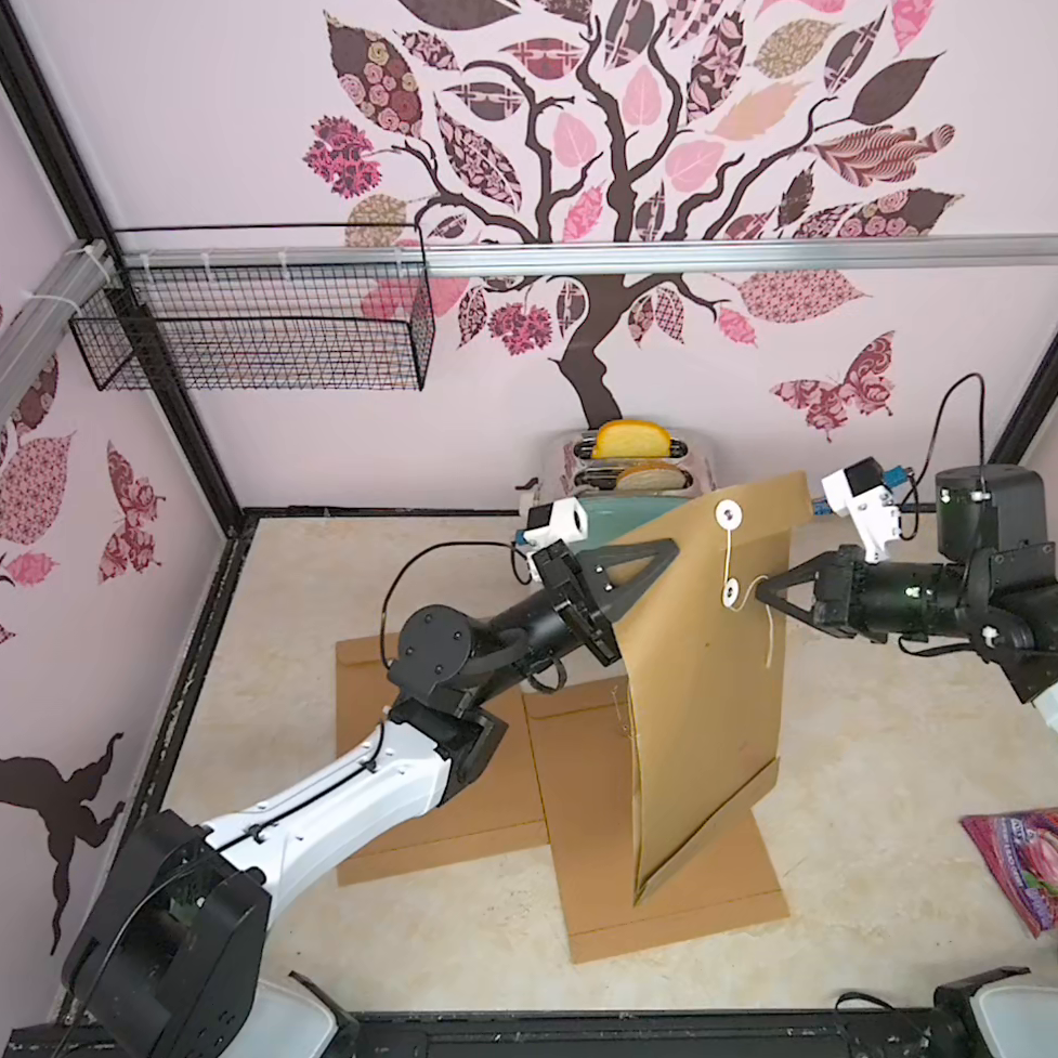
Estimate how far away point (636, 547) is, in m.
0.64
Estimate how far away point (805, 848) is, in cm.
89.6
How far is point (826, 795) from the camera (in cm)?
93.9
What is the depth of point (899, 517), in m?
0.64
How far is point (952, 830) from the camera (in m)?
0.91
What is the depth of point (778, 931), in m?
0.84
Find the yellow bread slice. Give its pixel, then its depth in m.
(628, 439), 1.043 m
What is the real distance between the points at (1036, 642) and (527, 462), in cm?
81.0
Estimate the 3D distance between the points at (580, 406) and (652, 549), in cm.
56.8
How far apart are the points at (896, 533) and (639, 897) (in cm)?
36.4
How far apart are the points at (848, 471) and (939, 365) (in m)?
0.56
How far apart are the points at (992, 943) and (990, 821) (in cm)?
13.0
